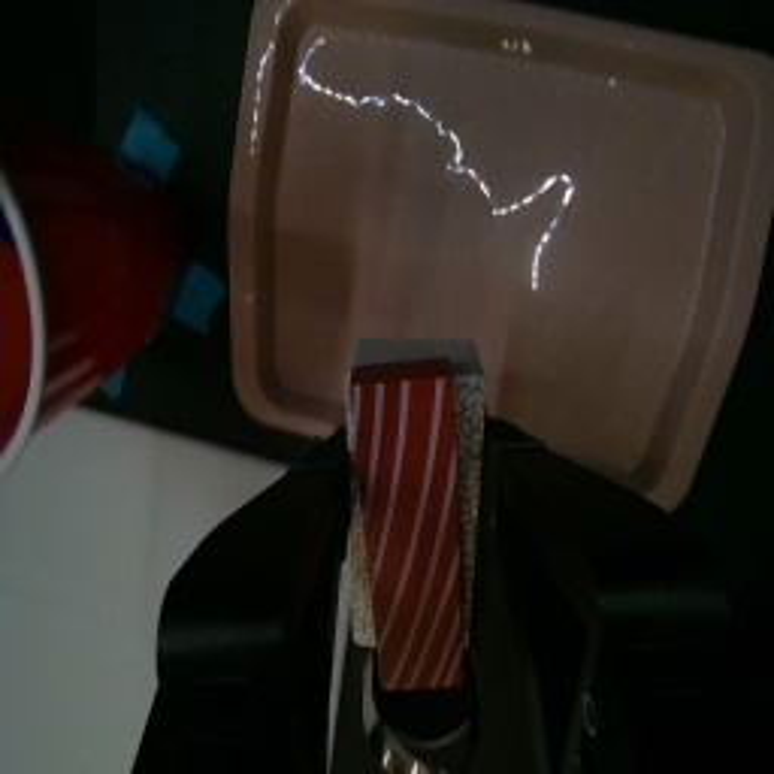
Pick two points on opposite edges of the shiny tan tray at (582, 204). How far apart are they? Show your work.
Physical size ≈ 21.5 cm
Edges: (235, 183), (753, 287)
Size in pixels = √((753 - 235)² + (287 - 183)²) = 528 px
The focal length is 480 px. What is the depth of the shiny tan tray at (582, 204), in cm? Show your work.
Distance from the camera = focal length × physical size / size in pixels = 480 × 21.5 / 528 = 19.5 cm
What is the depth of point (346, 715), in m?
0.26
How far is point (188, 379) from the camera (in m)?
0.24
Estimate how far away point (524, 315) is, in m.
0.20
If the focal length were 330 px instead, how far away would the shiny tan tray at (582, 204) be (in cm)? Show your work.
Distance from the camera = focal length × physical size / size in pixels = 330 × 21.5 / 528 = 13.4 cm
